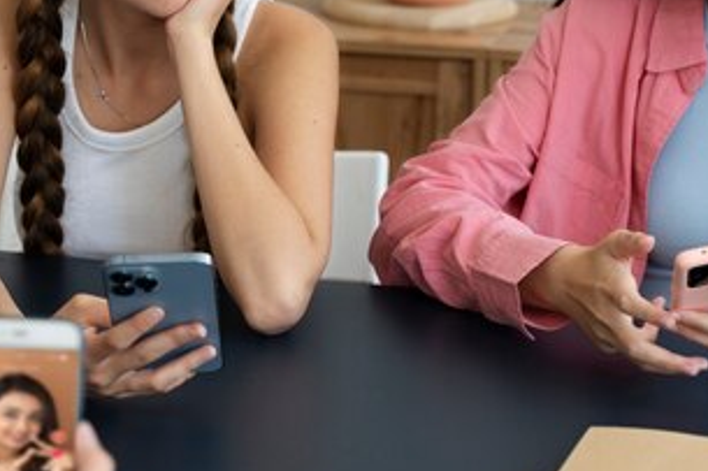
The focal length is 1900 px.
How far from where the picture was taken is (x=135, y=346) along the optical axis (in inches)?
65.5

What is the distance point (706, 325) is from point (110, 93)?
0.83m

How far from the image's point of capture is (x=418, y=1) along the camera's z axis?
11.0 feet

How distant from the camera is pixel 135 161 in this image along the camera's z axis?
7.22 ft

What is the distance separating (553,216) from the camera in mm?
2211

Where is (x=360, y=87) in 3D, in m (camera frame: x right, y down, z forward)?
(0.01, -0.26, 3.34)

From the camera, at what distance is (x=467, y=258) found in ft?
6.23

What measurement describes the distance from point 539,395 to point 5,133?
0.77 meters

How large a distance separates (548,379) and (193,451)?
35cm

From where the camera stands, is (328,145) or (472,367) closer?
(472,367)

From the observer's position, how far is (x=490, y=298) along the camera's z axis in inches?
73.7

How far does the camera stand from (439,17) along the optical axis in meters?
3.32

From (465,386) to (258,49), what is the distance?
0.62 metres

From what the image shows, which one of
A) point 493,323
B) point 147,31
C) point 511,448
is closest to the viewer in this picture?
point 511,448

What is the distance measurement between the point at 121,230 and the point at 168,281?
0.54 meters

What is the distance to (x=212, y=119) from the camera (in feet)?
6.72

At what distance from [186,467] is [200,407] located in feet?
0.40

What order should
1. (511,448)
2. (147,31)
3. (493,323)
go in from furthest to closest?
(147,31) > (493,323) > (511,448)

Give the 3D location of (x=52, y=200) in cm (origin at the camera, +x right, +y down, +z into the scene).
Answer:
(-35, -4, 219)

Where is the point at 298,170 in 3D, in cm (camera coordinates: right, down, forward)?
(-6, -7, 205)

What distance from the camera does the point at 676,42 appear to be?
2.18 metres

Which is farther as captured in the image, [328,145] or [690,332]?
[328,145]
